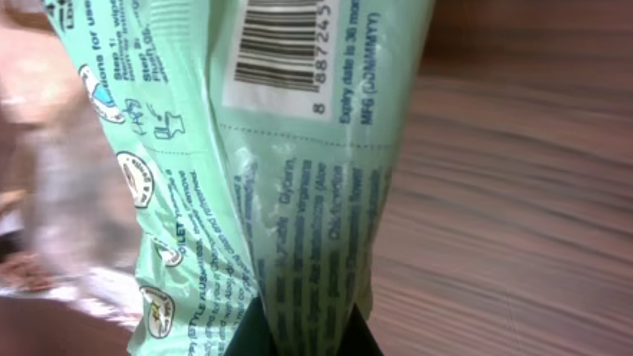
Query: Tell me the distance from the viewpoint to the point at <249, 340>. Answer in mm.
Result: 73 millimeters
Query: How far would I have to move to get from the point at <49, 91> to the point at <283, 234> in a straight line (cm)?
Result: 15.0 centimeters
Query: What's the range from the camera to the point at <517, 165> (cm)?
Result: 14.6 centimeters
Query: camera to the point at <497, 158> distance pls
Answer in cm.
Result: 14.7 centimeters
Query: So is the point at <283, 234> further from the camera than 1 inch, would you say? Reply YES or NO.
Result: YES
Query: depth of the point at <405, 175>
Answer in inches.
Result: 6.5 inches
